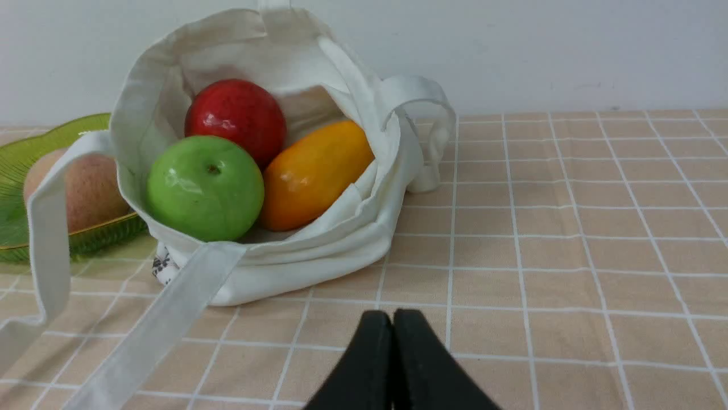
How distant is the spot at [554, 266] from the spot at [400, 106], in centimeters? 16.1 centimeters
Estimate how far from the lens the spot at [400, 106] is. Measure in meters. 0.388 meters.
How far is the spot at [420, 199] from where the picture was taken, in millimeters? About 456 millimeters.
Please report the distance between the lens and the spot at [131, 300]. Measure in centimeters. 38.2 centimeters from the camera.
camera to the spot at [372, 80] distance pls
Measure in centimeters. About 38.6 centimeters.
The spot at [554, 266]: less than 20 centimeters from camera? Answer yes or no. no
